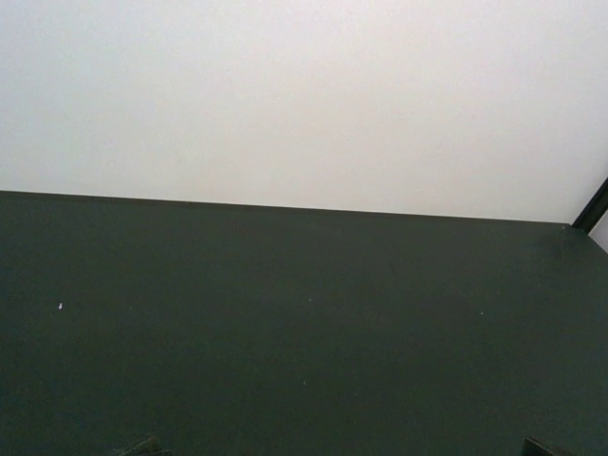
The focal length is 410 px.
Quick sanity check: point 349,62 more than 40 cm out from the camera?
Yes.
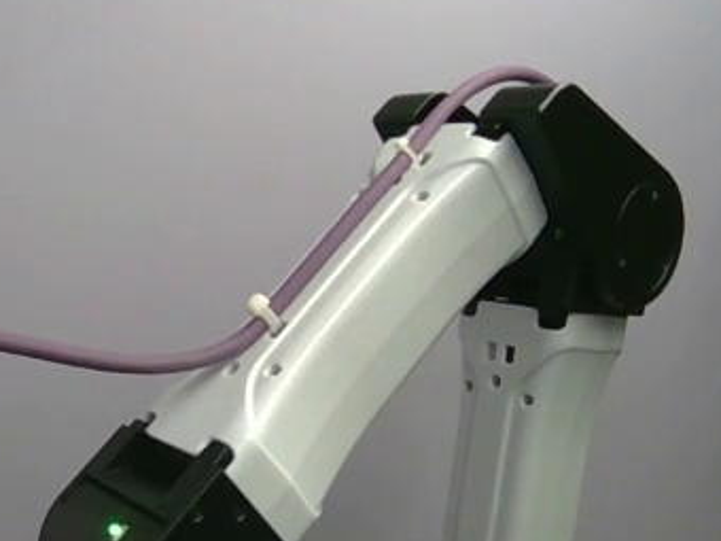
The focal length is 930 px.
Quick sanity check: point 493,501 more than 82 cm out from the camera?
No.
